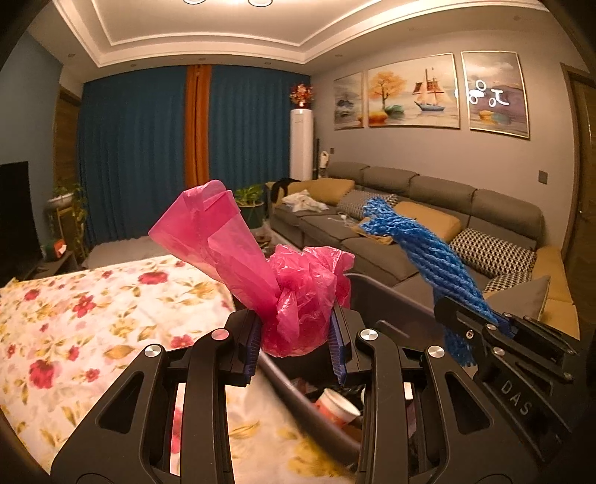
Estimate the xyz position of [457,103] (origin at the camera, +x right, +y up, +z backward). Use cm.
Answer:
(140.9, 115.8, -132.2)

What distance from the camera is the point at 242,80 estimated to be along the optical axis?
262.5 centimetres

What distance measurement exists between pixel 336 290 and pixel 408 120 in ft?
7.84

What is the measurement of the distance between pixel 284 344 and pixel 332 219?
2006mm

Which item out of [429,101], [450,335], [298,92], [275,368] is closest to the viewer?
[450,335]

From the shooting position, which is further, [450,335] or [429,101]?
[429,101]

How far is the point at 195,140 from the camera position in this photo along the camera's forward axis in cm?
263.1

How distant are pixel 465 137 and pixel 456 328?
6.746 feet

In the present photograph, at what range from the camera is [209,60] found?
2170mm

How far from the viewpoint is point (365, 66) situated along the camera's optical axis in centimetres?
209.0

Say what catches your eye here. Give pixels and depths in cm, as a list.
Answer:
- knotted pink bag (291,297): 9.2 cm

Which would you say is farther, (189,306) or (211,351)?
(189,306)

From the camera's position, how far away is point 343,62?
237.2 cm

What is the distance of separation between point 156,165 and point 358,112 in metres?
2.66

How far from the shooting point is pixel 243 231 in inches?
3.27

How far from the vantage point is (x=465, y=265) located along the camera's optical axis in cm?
116.2

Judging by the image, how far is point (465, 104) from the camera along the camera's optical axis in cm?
126.8

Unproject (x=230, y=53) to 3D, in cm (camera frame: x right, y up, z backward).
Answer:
(-81.7, 232.3, -208.2)
